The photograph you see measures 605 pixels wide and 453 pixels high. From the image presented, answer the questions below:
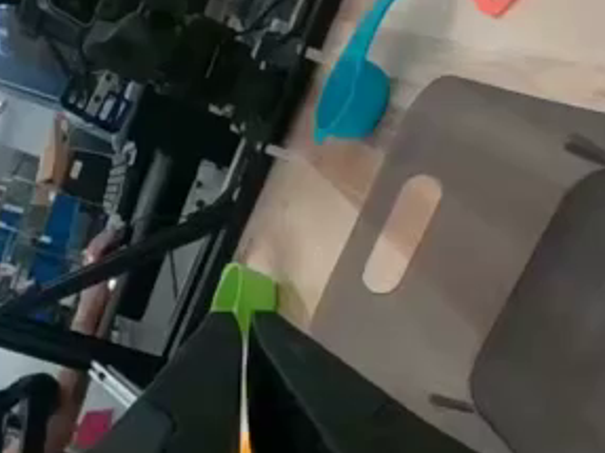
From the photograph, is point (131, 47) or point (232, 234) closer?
point (131, 47)

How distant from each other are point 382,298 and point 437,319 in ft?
0.215

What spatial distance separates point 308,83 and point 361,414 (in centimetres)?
66.5

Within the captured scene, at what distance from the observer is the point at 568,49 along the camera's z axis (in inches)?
13.71

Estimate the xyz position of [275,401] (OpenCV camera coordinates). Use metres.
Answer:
(-0.004, 0.021, 0.083)

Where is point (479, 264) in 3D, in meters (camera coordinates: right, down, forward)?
(0.084, 0.019, 0.356)

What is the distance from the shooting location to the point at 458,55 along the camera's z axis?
1.463 ft

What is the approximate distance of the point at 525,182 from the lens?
34.3cm

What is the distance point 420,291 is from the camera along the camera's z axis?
0.395 m

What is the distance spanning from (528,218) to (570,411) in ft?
0.307

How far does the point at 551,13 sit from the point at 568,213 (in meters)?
0.118

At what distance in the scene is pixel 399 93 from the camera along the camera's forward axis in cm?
51.0

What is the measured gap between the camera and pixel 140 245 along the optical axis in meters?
0.751

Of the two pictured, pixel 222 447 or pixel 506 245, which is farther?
pixel 506 245

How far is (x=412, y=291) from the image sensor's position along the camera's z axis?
0.405m

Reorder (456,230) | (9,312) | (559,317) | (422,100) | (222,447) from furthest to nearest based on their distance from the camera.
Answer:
(9,312)
(422,100)
(456,230)
(559,317)
(222,447)

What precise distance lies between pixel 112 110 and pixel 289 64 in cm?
21.3

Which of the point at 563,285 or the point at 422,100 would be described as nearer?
the point at 563,285

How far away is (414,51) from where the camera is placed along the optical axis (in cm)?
51.1

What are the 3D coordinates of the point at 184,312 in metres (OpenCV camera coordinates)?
(-0.143, 0.103, 0.805)

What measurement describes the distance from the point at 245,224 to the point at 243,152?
83mm

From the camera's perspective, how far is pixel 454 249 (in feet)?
1.243

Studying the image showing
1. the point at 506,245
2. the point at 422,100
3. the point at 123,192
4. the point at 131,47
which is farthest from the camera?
the point at 123,192
